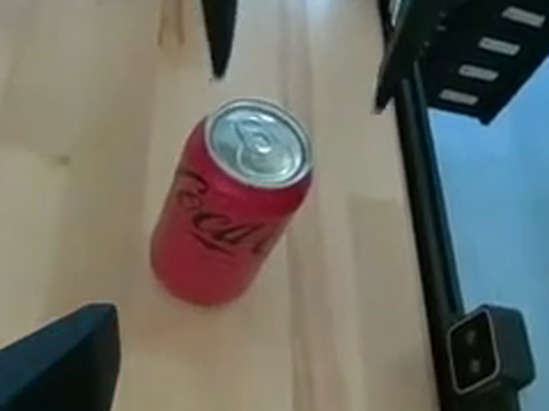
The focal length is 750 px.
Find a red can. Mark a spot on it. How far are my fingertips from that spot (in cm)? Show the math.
Where the fingertips would meet: pixel (360, 334), depth ~ 11.0 cm
Red can: pixel (242, 182), depth ~ 34.4 cm
Forward = object depth - fingertip depth = 34.4 - 11.0 = 23.4 cm
Right of the fingertips ~ -3.3 cm
Down from the fingertips ~ -2.9 cm
Distance = sqrt(forward**2 + right**2 + down**2) = sqrt(23.4**2 + (-3.3)**2 + (-2.9)**2) = 23.8 cm
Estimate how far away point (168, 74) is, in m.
0.53
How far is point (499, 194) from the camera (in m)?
1.79
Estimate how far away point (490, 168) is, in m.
1.83
